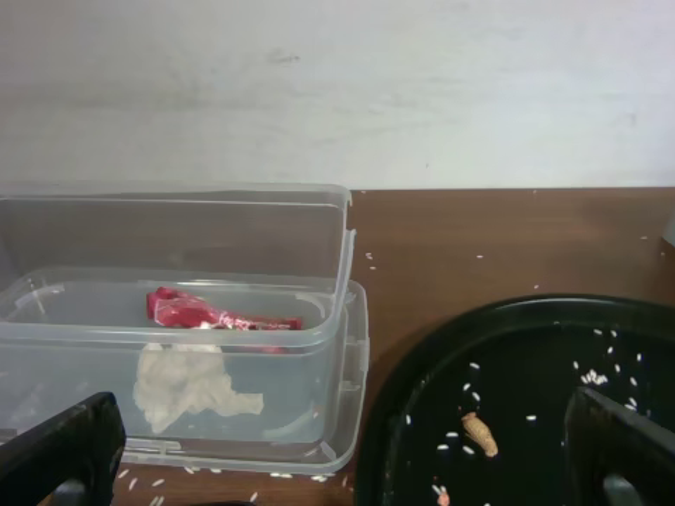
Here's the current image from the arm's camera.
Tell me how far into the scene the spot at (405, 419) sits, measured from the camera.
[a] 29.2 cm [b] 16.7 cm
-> [a]
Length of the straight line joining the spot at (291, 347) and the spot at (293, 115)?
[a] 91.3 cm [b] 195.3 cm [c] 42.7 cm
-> [c]
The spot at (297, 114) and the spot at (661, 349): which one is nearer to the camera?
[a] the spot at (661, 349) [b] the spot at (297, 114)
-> [a]
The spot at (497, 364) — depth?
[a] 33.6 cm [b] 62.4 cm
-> [a]
